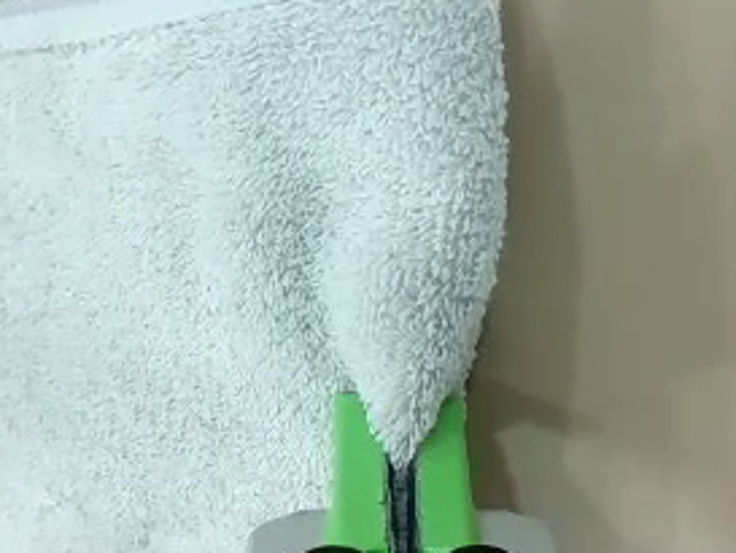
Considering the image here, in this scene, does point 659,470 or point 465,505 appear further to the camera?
point 659,470

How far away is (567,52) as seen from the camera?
152 millimetres

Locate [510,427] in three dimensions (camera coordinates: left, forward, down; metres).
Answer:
(-0.025, 0.172, 0.027)

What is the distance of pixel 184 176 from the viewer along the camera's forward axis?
0.158 m

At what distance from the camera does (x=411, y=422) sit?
13.6 cm

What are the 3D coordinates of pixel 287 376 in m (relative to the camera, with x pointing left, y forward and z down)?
(0.013, 0.156, 0.016)

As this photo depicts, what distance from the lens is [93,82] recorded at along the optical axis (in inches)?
6.45

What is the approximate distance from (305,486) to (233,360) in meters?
0.024

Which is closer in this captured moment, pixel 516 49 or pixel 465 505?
pixel 465 505

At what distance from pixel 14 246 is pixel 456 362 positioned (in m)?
0.089

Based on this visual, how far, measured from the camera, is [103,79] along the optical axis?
0.163 metres

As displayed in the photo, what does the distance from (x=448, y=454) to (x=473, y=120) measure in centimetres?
4.7

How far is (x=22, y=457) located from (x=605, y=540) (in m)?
0.111

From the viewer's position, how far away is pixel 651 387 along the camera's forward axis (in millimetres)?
160

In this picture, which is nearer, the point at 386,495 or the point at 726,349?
the point at 386,495

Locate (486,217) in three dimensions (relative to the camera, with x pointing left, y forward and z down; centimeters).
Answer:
(-1.7, 13.9, -0.8)

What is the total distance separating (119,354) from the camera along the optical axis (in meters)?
0.171

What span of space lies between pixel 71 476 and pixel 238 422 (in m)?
0.041

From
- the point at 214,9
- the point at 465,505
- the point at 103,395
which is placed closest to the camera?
the point at 465,505

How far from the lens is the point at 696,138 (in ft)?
0.480

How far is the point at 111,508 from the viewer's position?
0.176 metres

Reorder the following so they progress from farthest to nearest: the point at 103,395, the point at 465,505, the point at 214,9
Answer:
the point at 103,395
the point at 214,9
the point at 465,505

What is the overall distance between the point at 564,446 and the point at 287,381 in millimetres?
51
